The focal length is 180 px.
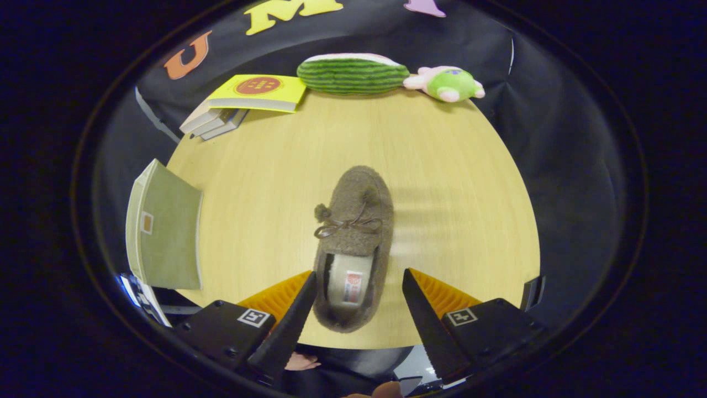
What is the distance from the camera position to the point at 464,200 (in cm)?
25.9

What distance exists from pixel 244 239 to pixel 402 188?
0.942 ft

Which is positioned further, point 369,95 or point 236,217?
point 369,95

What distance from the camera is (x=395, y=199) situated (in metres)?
0.269

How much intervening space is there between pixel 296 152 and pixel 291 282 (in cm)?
28.8

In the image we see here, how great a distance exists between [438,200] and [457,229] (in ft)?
0.196

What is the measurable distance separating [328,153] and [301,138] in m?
0.090

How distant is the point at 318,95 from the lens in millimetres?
431

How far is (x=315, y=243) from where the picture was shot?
24.9cm

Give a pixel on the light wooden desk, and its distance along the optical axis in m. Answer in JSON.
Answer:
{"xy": [453, 166], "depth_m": 0.289}

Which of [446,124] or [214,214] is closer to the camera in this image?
[214,214]

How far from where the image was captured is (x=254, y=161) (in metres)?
0.333

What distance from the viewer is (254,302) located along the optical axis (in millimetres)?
85

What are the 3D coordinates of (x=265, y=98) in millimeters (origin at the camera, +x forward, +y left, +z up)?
(325, 234, 297)

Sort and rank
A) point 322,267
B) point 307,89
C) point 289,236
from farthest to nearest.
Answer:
point 307,89, point 289,236, point 322,267

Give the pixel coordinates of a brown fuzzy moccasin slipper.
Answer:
[353, 243]

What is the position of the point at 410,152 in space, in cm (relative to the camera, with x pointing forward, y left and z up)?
(30.7, -9.6, 10.2)

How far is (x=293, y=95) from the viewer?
0.366 meters

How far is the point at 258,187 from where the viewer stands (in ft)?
0.991
